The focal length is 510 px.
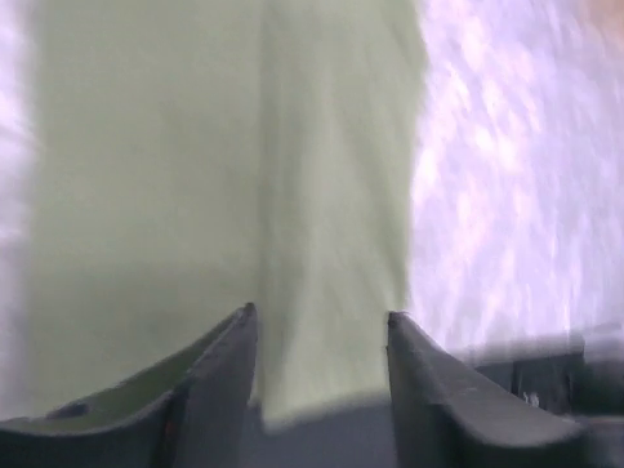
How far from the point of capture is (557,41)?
44.1 centimetres

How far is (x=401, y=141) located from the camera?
13.97 inches

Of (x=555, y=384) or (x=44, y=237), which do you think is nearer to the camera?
(x=44, y=237)

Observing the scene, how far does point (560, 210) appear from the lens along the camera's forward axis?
465 mm

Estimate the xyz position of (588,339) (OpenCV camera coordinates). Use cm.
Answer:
(29.5, 11.2, 51.3)

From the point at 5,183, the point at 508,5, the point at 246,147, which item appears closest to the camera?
the point at 5,183

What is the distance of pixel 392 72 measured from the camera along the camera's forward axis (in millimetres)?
345

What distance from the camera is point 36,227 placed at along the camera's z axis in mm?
243

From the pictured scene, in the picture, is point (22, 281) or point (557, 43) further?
point (557, 43)

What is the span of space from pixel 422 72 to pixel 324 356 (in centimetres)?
21.0

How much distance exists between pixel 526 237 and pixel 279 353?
25.7 centimetres

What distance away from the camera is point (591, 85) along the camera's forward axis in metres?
0.474

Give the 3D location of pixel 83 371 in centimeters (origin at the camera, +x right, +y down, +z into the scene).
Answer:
(-11.6, 7.0, 25.7)

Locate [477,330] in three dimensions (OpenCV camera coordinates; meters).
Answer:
(0.140, 0.082, 0.416)

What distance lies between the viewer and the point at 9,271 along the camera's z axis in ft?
0.782

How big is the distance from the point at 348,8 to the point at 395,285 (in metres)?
0.187

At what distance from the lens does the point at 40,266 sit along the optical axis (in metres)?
0.245

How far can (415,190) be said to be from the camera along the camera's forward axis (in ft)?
1.199

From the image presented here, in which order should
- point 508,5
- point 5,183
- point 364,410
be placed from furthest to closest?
point 508,5, point 364,410, point 5,183

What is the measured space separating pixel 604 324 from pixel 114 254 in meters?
0.504

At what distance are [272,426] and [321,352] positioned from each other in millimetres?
56

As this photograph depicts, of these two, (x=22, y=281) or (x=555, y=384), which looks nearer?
(x=22, y=281)

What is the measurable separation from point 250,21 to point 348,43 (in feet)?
0.222
